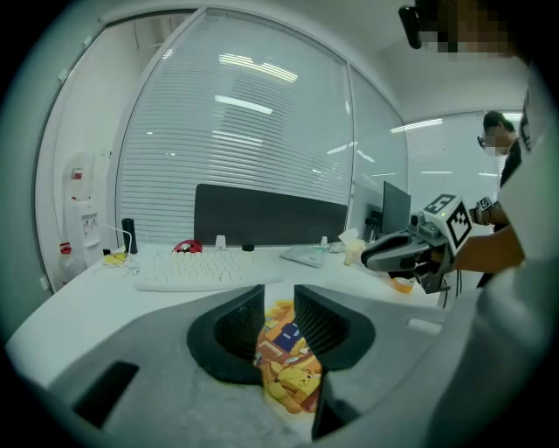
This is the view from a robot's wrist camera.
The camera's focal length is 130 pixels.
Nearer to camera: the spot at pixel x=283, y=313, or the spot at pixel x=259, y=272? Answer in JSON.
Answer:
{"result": "spot at pixel x=283, y=313"}
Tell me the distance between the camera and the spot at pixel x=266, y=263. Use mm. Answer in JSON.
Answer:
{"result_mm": 382}
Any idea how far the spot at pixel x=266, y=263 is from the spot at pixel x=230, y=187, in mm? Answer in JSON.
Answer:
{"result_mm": 319}
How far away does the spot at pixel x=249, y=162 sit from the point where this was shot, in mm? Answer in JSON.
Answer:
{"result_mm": 535}
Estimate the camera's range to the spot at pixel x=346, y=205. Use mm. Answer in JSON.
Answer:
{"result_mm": 810}
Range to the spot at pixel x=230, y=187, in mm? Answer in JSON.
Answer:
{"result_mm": 488}
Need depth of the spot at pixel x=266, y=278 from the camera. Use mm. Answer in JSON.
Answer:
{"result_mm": 325}
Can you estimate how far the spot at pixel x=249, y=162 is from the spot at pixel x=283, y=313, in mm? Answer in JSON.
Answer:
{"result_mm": 552}
